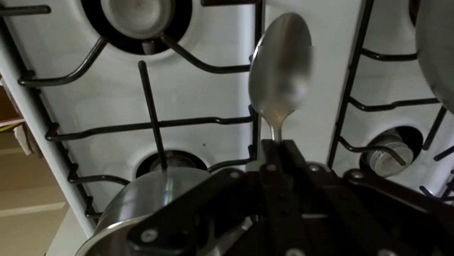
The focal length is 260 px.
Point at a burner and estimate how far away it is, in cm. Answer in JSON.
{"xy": [128, 37], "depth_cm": 26.3}
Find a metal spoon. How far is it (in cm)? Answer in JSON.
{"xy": [281, 59], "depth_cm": 16.8}
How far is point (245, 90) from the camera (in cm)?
30.6
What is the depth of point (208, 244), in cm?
10.1
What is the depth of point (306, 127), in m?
0.325
